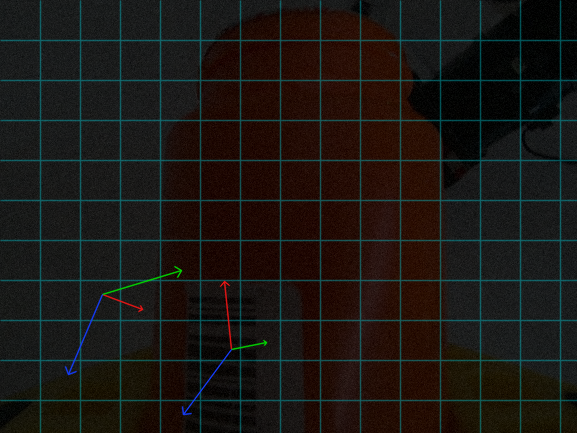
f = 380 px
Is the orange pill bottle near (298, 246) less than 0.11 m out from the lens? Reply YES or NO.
YES

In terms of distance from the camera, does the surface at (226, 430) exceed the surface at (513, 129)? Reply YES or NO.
NO

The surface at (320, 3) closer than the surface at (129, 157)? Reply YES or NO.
NO

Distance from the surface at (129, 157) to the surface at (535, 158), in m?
0.422 m

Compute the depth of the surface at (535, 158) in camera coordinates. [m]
0.419 m

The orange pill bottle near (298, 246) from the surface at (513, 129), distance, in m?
0.204 m

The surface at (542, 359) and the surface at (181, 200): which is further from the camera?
the surface at (542, 359)

